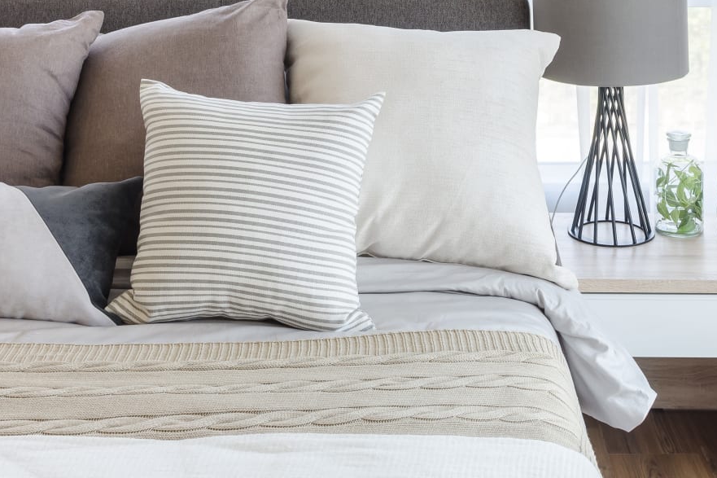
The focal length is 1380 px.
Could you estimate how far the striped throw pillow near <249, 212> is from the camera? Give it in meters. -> 2.25
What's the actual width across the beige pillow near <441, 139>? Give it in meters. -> 0.60
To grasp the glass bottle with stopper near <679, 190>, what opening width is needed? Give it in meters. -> 0.10
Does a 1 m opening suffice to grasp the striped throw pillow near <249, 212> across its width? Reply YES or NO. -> YES
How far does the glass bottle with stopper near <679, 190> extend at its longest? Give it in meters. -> 0.22
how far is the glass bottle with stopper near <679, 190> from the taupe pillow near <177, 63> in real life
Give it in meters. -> 1.03
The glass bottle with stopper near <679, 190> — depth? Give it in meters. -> 2.79
